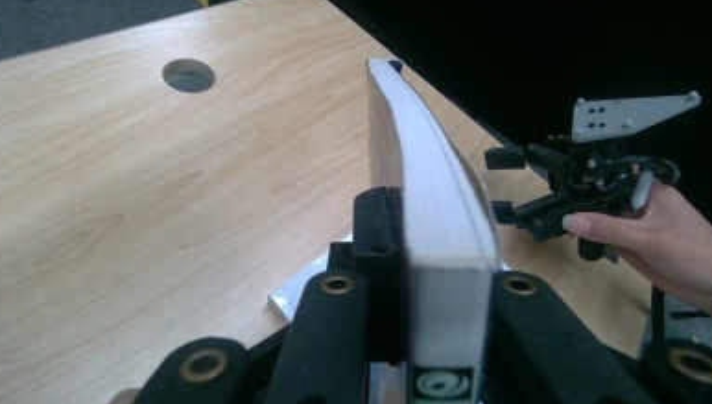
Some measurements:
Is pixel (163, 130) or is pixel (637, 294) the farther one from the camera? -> pixel (637, 294)
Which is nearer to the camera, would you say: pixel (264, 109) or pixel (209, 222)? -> pixel (209, 222)
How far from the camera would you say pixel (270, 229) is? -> 34.1 cm
